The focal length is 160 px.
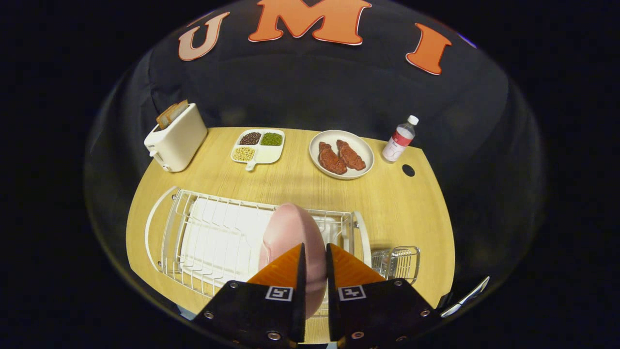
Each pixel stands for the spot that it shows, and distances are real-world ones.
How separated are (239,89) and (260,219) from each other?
0.490 meters

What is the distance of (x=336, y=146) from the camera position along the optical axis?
18.41 inches

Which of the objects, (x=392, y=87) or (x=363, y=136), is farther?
(x=363, y=136)

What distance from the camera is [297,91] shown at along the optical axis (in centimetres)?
43.5

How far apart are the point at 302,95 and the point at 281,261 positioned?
52.0 centimetres

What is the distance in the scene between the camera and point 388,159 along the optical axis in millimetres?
451

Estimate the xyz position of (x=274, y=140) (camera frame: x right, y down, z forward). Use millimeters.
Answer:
(-118, -136, 444)

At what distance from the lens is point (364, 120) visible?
1.703 feet

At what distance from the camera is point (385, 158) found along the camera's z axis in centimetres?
45.9

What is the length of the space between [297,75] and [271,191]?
40.1 centimetres

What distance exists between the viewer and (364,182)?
0.405 metres

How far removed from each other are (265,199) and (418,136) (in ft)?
2.115

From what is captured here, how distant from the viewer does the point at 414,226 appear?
0.341 metres

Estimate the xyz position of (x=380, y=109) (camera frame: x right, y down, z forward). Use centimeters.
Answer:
(23.1, -28.5, 46.6)

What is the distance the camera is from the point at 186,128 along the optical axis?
31.5 centimetres

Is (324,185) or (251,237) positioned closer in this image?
(251,237)

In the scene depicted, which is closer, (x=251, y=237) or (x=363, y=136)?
(x=251, y=237)

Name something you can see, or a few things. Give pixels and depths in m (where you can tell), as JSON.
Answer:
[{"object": "wooden table", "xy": [290, 182], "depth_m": 0.377}, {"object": "toaster", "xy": [175, 138]}, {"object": "pink plate", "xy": [290, 233]}, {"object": "white wire dish rack", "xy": [209, 237]}, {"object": "small wire basket", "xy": [399, 262]}, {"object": "divided bean tray", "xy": [257, 146], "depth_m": 0.417}]
